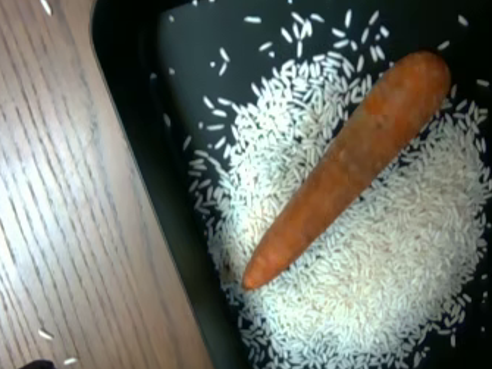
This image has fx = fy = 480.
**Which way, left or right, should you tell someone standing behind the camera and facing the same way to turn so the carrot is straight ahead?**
right

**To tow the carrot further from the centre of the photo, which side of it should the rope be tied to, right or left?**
right

